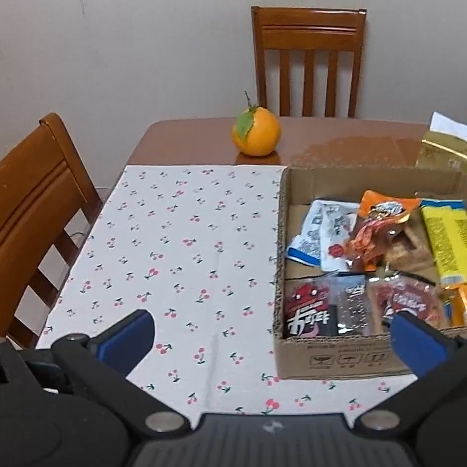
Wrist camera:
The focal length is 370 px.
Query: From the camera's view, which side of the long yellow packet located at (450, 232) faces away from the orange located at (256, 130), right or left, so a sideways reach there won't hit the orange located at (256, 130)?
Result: Right
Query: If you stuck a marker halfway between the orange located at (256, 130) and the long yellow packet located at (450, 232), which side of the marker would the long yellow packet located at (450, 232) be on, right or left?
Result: Right
